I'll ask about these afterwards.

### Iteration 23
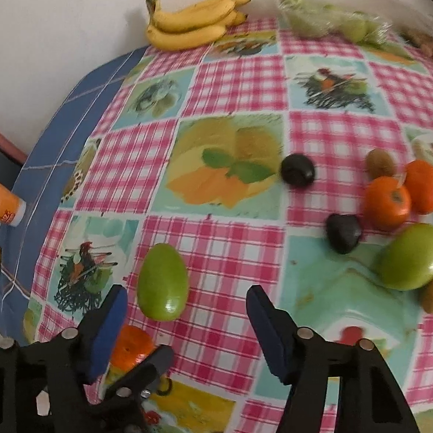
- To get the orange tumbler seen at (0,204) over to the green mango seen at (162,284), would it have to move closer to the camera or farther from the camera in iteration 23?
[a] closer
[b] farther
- [a]
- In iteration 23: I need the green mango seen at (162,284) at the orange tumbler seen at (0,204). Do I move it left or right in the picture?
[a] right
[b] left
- [b]

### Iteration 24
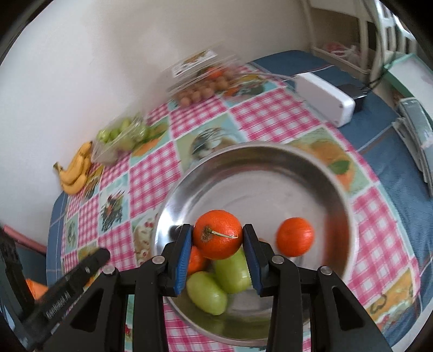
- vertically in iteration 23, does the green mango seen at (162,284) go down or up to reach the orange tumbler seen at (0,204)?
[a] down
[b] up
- [b]
